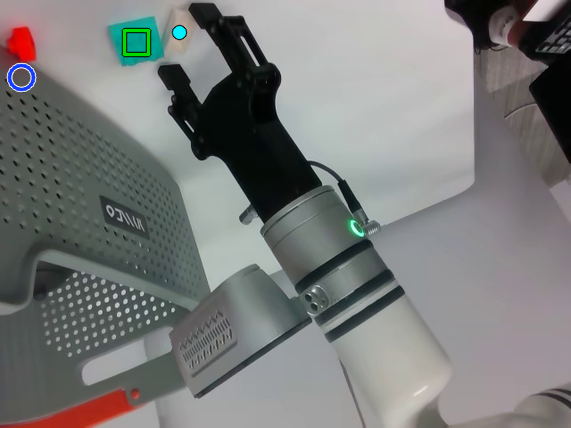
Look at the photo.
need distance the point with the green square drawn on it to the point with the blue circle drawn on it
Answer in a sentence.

I'd say 0.078 m.

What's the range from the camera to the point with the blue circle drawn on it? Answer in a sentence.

It's roughly 0.349 m from the lens.

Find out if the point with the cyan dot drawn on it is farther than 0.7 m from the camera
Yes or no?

No.

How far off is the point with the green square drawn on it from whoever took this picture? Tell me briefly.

Maybe 0.380 m.

